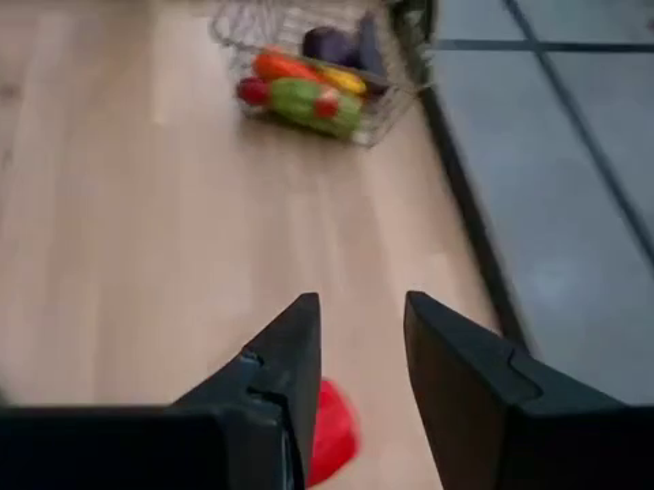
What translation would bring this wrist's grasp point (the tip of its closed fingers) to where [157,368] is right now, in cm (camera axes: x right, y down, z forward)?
(-15.7, 8.9, 27.5)

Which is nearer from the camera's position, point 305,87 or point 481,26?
point 305,87

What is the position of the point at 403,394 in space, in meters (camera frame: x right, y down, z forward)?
(0.071, 0.138, 0.410)

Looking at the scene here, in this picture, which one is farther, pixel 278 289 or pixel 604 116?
pixel 604 116

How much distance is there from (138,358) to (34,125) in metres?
0.300

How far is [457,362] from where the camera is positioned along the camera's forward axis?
7.3cm

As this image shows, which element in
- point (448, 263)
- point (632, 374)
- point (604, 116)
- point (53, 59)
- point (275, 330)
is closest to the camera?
point (275, 330)

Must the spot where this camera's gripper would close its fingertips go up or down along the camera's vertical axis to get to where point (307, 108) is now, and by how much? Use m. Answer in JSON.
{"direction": "up", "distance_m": 0.173}

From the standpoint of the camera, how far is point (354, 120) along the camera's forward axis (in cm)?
50.8

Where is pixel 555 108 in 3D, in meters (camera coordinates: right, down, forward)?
(1.047, -0.629, 2.057)

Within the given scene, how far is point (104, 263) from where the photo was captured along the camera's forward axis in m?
0.421

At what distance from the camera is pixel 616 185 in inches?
73.49

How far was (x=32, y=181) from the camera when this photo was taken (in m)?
0.450

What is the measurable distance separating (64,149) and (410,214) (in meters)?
0.391

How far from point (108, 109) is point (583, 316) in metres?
1.563

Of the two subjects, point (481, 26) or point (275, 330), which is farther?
point (481, 26)

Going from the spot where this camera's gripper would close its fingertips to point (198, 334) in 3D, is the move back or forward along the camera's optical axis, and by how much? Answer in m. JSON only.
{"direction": "forward", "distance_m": 0.295}

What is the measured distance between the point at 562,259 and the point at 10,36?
66.28 inches

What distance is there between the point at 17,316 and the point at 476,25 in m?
2.465

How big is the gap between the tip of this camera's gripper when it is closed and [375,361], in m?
0.326

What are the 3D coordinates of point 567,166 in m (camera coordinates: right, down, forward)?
(1.003, -0.327, 1.873)

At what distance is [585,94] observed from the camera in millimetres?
2144

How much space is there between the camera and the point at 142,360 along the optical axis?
385 mm

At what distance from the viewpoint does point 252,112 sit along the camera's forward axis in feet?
1.792

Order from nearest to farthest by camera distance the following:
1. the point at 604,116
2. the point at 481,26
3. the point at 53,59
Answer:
the point at 53,59, the point at 604,116, the point at 481,26

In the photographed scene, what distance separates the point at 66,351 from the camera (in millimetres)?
377

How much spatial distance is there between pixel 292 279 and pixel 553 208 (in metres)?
1.593
